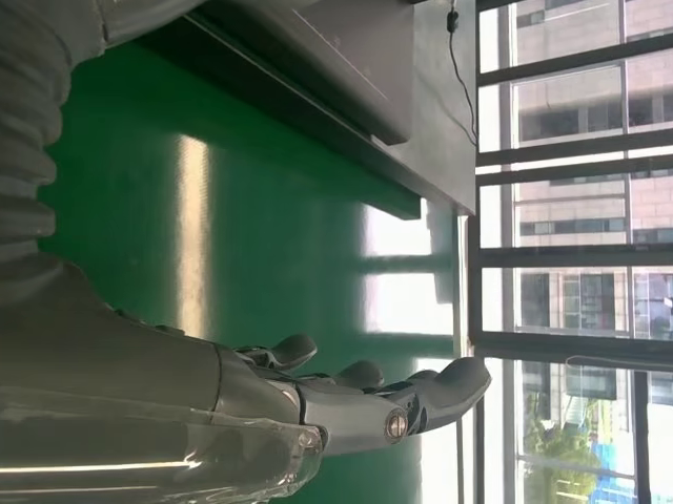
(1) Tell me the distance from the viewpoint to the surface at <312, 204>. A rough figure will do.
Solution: 40 centimetres
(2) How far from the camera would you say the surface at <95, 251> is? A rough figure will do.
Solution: 24 centimetres
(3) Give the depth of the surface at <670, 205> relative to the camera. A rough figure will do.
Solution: 202 centimetres
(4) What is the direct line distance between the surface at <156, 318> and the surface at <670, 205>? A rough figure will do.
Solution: 243 centimetres
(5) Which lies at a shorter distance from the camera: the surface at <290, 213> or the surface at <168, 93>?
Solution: the surface at <168, 93>
